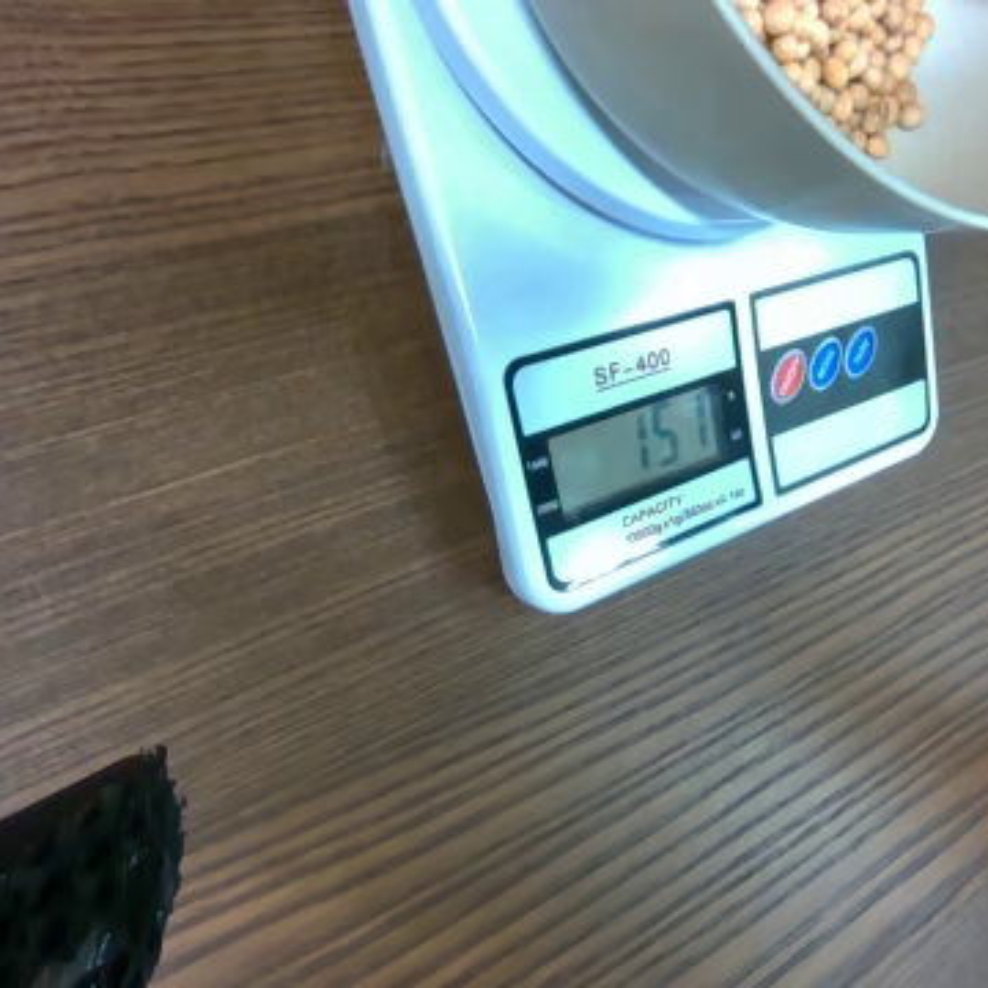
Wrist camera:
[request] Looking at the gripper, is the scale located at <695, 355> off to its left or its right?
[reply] I'm going with right.
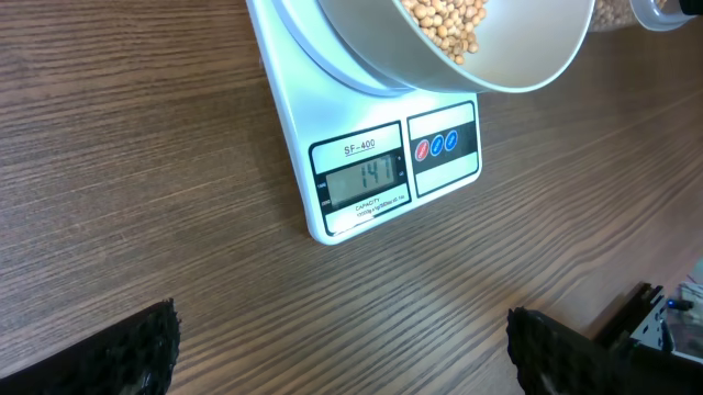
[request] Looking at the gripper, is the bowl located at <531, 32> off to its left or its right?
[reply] I'm going with right.
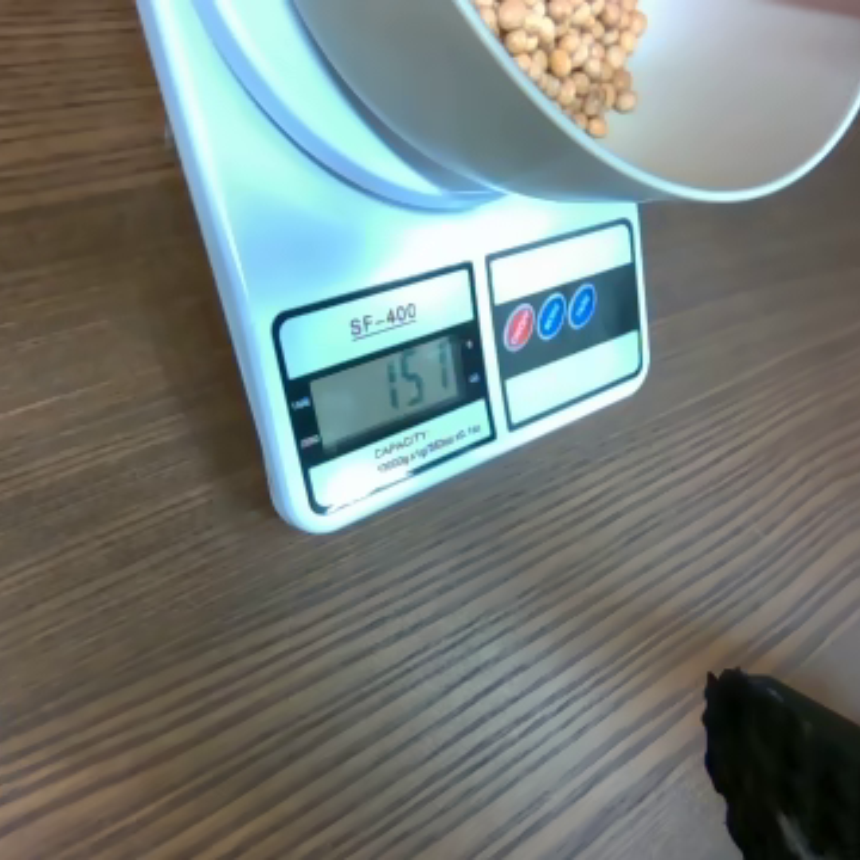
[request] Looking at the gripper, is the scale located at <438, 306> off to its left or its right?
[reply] I'm going with right.
